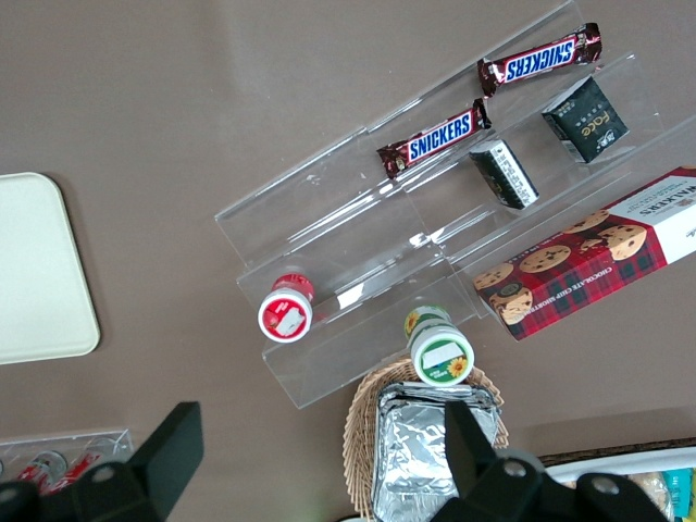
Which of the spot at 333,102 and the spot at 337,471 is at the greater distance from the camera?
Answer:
the spot at 337,471
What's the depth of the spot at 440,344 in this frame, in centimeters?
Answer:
about 35.2 cm
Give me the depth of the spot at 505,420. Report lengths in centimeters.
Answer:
about 65.1 cm
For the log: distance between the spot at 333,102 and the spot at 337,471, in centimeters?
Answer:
about 54.0 cm
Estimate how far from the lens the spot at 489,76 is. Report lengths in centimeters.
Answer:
about 50.2 cm
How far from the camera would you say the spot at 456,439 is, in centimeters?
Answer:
about 12.3 cm
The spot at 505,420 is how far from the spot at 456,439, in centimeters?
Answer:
about 59.5 cm
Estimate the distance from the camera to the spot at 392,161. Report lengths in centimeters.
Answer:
about 49.9 cm
